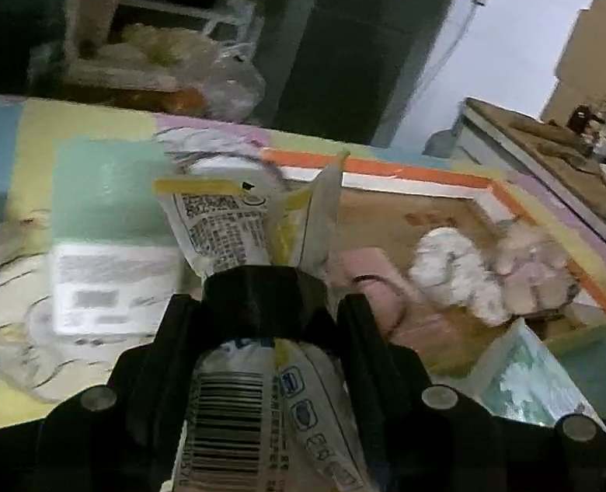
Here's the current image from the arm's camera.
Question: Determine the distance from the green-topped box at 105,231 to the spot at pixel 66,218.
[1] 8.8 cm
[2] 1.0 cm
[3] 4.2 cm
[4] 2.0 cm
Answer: 4

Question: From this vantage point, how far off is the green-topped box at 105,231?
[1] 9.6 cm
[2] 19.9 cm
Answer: 2

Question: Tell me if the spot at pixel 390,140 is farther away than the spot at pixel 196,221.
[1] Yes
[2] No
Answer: 1

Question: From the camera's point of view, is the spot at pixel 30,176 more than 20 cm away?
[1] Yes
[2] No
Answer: 1

